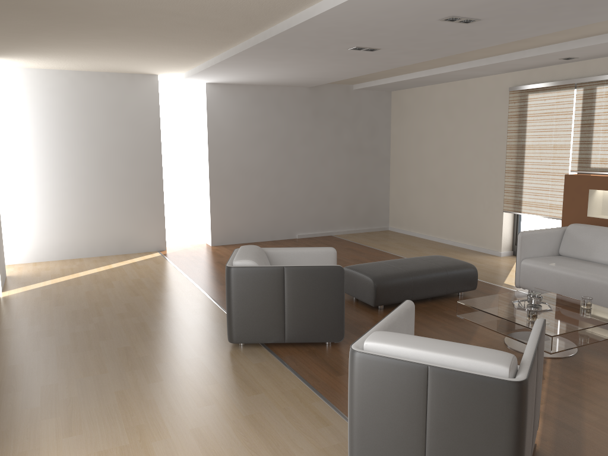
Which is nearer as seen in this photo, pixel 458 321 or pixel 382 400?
pixel 382 400

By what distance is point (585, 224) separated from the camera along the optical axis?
611 cm

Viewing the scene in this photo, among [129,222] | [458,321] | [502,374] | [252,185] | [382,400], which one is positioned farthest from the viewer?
[252,185]

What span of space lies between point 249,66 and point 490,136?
11.6 ft

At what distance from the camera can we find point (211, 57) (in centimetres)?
616

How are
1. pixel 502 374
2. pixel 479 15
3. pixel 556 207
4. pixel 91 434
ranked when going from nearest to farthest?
pixel 502 374, pixel 91 434, pixel 479 15, pixel 556 207

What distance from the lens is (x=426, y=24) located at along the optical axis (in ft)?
13.8

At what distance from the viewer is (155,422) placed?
9.90 ft

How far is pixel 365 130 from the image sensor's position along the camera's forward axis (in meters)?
9.30

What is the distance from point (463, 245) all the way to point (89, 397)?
6112 millimetres

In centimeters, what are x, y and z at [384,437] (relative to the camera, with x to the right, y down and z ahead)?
(35, 92, 232)

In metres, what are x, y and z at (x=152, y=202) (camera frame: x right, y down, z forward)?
(-2.26, -0.38, 7.84)

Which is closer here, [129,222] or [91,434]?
[91,434]

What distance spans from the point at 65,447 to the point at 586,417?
2.90 m

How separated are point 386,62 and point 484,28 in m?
1.81

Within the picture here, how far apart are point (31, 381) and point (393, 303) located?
3.23m

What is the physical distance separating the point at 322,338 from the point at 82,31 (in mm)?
3449

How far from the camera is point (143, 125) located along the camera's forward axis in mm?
7633

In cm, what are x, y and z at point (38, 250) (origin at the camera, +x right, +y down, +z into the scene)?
(-365, 31, 724)

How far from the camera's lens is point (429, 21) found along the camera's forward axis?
13.5 feet

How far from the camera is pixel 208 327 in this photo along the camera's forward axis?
4594 mm

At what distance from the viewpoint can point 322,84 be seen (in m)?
8.21
